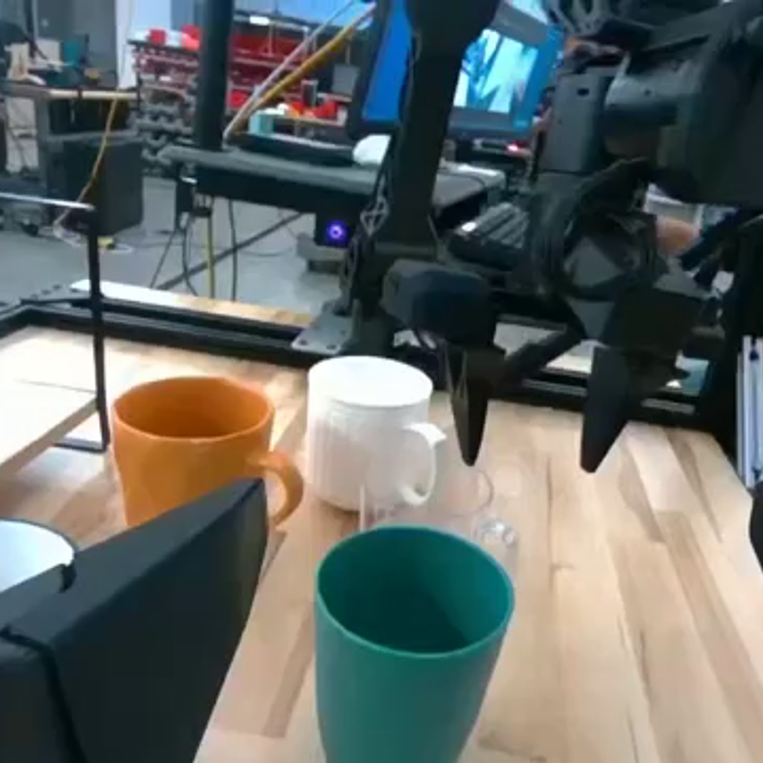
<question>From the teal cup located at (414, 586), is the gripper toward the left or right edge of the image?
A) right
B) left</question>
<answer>A)</answer>
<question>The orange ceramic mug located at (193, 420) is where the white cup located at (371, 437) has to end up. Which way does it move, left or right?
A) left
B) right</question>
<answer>A)</answer>
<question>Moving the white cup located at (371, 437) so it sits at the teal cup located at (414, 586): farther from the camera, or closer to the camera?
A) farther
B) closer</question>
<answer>B)</answer>
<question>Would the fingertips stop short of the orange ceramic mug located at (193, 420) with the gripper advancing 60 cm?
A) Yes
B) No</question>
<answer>B)</answer>
